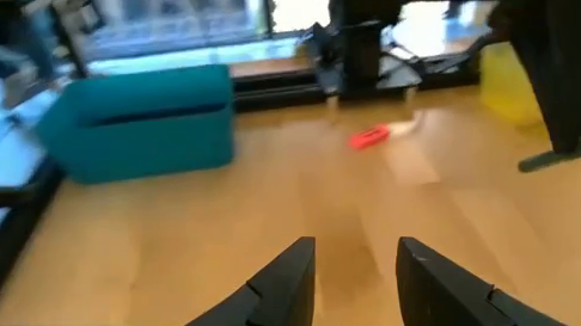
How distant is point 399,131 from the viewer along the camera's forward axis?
0.447 meters

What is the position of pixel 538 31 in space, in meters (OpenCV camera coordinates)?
(0.111, -0.059, 0.167)

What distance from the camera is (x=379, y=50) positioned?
0.489 meters

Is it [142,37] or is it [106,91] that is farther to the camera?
[142,37]

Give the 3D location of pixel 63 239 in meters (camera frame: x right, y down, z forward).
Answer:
(-0.199, 0.068, 0.354)

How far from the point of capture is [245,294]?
70 mm

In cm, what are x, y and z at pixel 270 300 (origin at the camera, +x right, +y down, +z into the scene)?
(-0.3, 2.4, 6.7)

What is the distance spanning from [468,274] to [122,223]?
1.132ft

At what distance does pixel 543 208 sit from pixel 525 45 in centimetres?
21.0

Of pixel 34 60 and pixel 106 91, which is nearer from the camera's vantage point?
pixel 106 91

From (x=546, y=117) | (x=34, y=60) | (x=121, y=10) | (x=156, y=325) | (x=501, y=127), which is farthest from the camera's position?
(x=121, y=10)

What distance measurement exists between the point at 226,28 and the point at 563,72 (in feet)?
10.861

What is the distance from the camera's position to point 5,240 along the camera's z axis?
33.8 centimetres

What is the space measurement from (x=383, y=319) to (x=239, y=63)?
48.5 cm

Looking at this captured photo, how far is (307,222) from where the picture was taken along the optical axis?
34.0cm

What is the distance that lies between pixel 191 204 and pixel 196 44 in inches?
121.88

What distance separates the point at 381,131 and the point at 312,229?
165 millimetres

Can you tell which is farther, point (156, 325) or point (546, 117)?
point (156, 325)

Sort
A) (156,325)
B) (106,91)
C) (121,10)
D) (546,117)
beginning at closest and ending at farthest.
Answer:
(546,117) → (156,325) → (106,91) → (121,10)

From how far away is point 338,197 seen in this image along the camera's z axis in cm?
36.3

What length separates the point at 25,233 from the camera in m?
0.355

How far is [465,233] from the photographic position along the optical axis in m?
0.311

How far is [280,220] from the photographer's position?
13.64 inches
